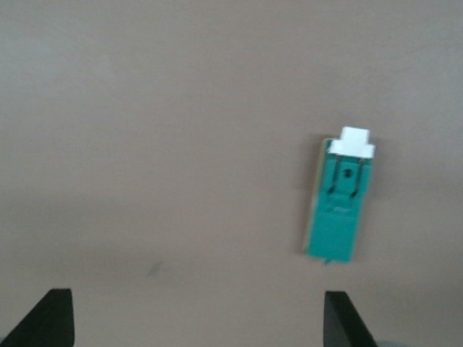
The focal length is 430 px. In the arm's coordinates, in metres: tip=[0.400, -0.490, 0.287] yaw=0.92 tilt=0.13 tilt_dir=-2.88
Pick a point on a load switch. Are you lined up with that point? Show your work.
Load switch: at (343, 198)
Spot straight below the gripper: (245, 208)
Error right in the image: about 0.099 m
Error up in the image: about 0.012 m
Image right, in the arm's axes = (cos(yaw), sin(yaw)) = (cos(0.92), sin(0.92)) = (0.606, 0.796)
Image up, in the arm's axes = (-sin(yaw), cos(yaw)) = (-0.796, 0.606)
Move = error right * image right + error up * image up = 0.099 * (0.606, 0.796) + 0.012 * (-0.796, 0.606) = (0.050, 0.086) m
Goal = tip + move = (0.400, -0.490) + (0.050, 0.086) = (0.450, -0.404) m
Length of the move = sqrt(0.050^2 + 0.086^2) = 0.099 m
Lined up (within 0.02 m)? 0.099 >= 0.02, so no
